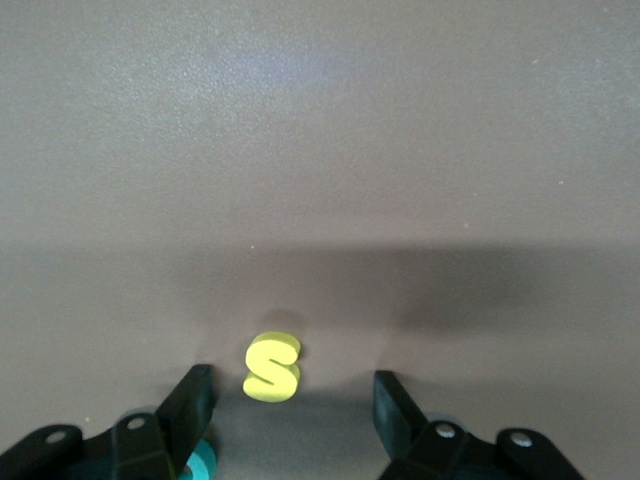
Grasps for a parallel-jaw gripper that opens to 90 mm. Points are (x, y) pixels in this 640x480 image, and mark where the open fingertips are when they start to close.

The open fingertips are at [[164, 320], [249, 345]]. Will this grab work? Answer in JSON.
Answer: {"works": false, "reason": "finger_hits_object"}

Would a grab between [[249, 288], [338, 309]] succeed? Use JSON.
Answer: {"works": false, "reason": "misses"}

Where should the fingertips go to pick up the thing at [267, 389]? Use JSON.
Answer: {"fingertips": [[220, 355], [329, 370]]}

